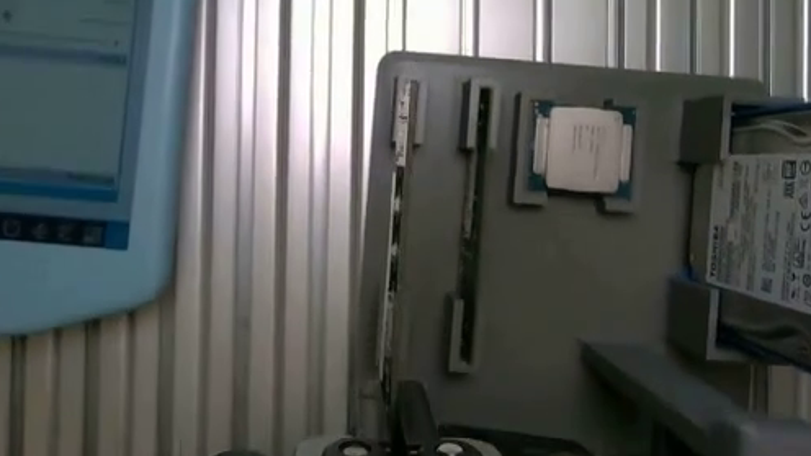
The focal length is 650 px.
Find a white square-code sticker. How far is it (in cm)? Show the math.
Location: (769, 211)
Edge pixels: (763, 300), (772, 155)
Size in pixels = sqrt((772 - 763)^2 + (300 - 155)^2) = 145 px
Actual size: about 6.1 cm
Distance = focal length * actual size / size in pixels = 650 * 6.1 / 145 = 27.3 cm
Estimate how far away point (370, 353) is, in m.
0.338
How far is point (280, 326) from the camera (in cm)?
34.6
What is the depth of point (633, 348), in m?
0.326
